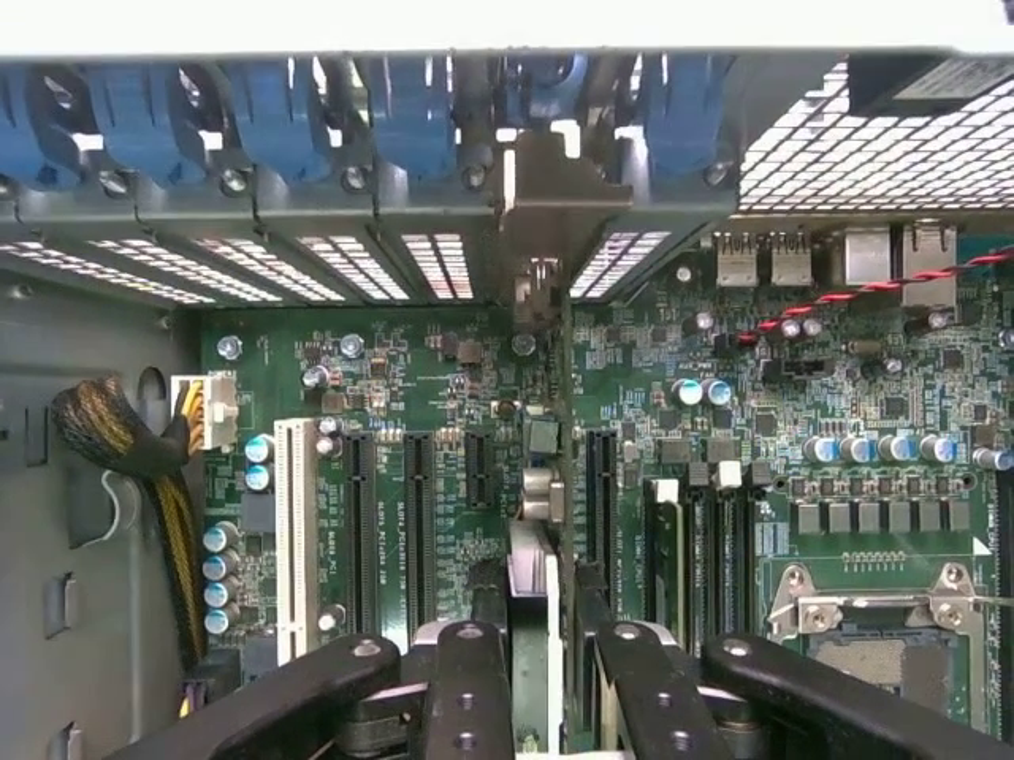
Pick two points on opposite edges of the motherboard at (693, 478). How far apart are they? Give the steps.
Physical size ≈ 26.4 cm
Edges: (238, 445), (996, 501)
Apparent size = √((996 - 238)² + (501 - 445)²) = 760 px
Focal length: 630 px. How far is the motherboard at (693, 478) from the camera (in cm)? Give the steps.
Distance from the camera = focal length · physical size / apparent size = 630 · 26.4 / 760 = 21.9 cm
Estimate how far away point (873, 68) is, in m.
0.081
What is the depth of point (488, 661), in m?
0.095
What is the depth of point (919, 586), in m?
0.215
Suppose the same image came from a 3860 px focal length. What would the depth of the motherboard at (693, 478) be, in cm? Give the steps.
Distance from the camera = focal length · physical size / apparent size = 3860 · 26.4 / 760 = 134.1 cm
